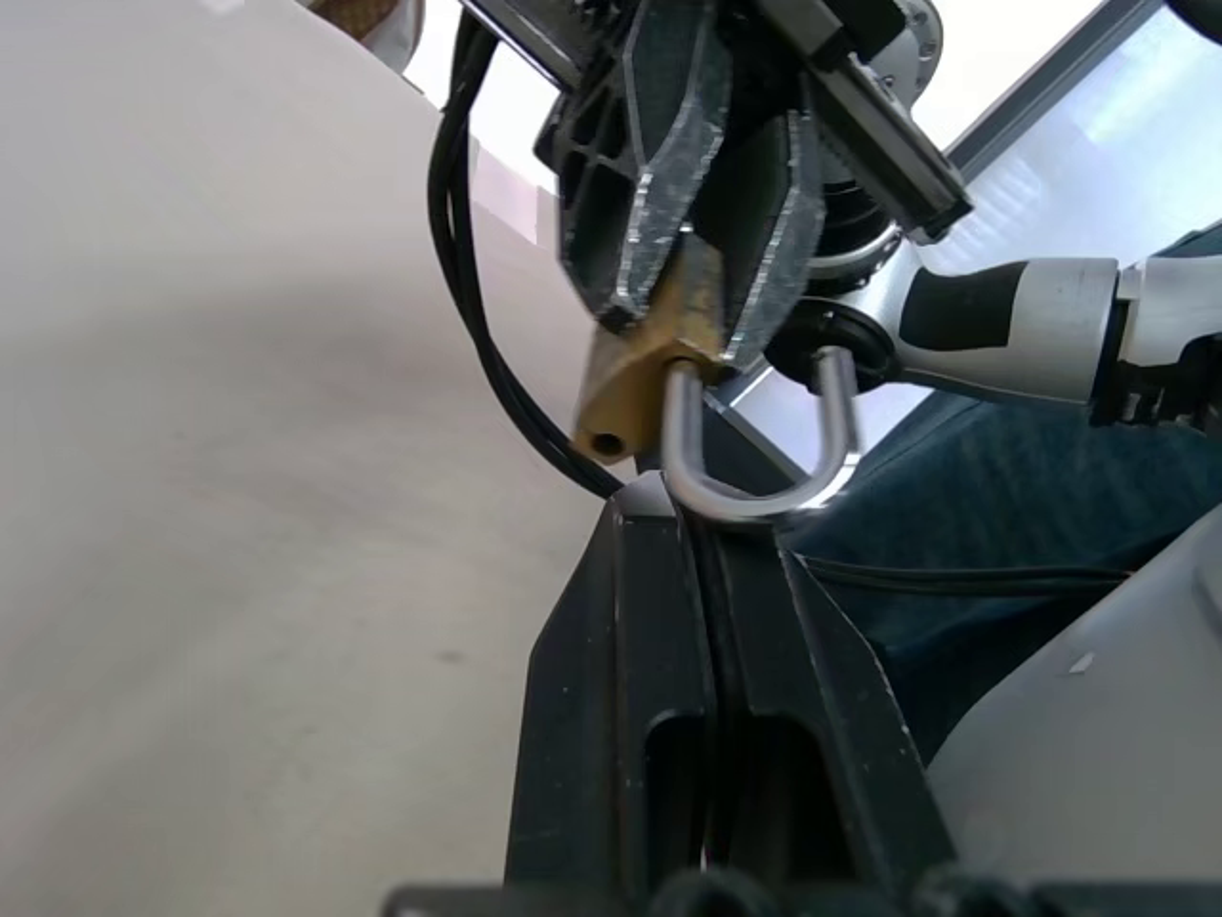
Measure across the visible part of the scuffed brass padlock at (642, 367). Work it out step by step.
Physical size ≈ 2.6 cm
Opposite edges: (575, 444), (722, 277)
Size in the image = √((722 - 575)² + (444 - 277)²) = 222 px
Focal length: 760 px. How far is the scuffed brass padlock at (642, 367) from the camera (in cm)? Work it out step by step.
Depth = focal length × physical size / size in the image = 760 × 2.6 / 222 = 8.9 cm
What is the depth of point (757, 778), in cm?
6.4
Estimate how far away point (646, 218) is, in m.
0.087
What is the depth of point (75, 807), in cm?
15.5
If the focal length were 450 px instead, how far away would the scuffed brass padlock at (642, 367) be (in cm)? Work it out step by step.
Depth = focal length × physical size / size in the image = 450 × 2.6 / 222 = 5.3 cm
